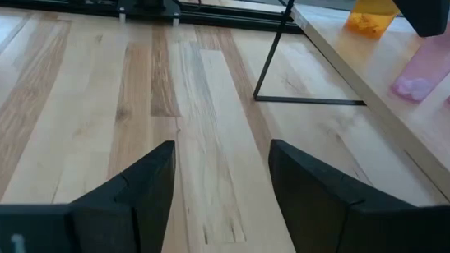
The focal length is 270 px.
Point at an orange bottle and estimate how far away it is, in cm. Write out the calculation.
Location: (374, 11)
Edges: (357, 0), (394, 17)
Size in pixels = sqrt((394 - 357)^2 + (17 - 0)^2) = 41 px
True size ≈ 3.9 cm
Distance = focal length * true size / size in pixels = 270 * 3.9 / 41 = 25.7 cm
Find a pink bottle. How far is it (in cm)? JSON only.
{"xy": [433, 62], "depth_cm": 17.7}
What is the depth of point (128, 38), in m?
0.49
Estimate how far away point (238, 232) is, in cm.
24.8
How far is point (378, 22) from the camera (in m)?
0.27
